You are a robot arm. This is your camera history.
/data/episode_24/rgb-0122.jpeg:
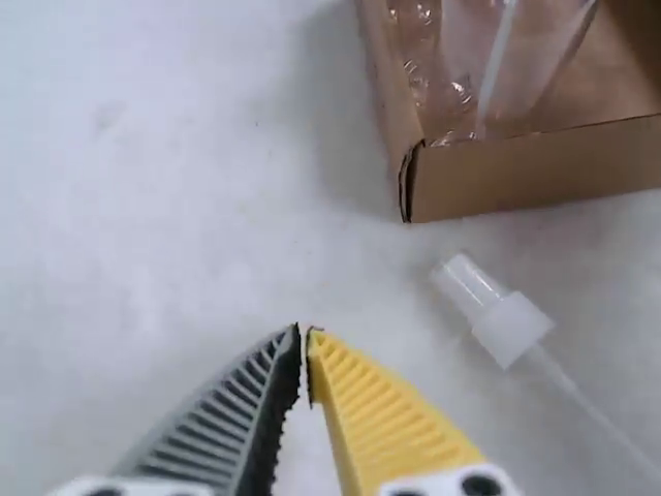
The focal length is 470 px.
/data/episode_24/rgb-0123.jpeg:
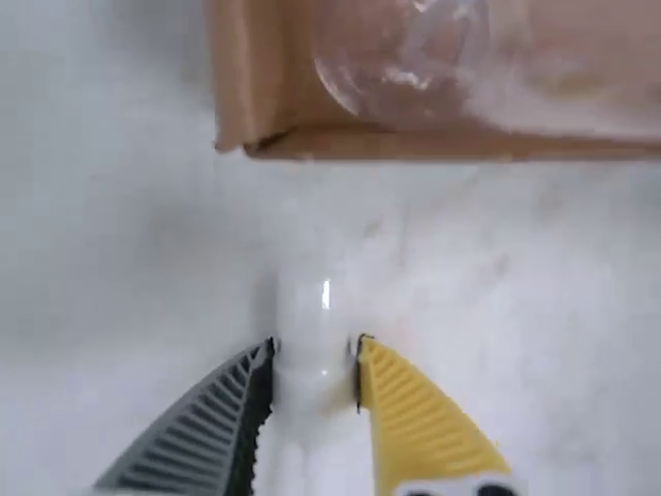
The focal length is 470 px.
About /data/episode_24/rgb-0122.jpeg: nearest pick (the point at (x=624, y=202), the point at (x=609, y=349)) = the point at (x=609, y=349)
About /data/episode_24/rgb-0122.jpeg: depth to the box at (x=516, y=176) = 16.8 centimetres
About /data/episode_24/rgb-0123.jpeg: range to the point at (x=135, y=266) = 12.3 centimetres
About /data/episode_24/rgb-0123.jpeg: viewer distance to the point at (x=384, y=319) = 13.0 centimetres
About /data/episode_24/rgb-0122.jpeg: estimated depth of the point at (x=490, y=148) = 15.0 centimetres
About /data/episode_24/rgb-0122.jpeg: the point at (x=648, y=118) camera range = 14.5 centimetres
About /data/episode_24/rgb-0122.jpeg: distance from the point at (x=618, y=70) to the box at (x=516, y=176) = 10.3 centimetres
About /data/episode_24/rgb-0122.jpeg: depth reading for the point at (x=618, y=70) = 22.0 centimetres
